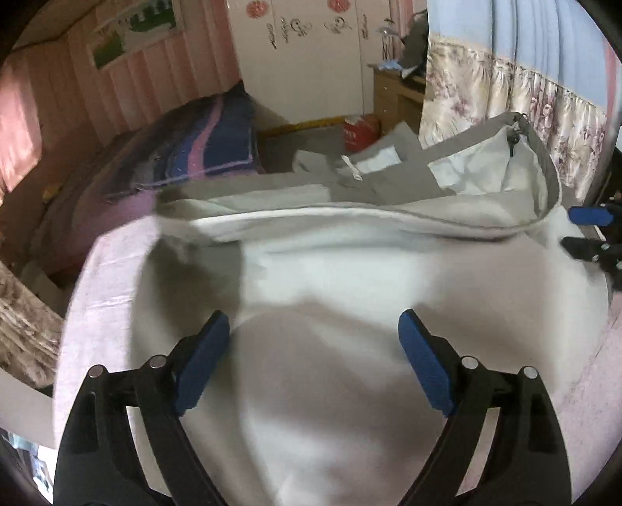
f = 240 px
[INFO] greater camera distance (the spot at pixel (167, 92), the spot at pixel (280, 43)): the spot at pixel (167, 92)
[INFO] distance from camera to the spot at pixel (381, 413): 9.8 cm
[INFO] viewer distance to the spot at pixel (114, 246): 33.3 cm
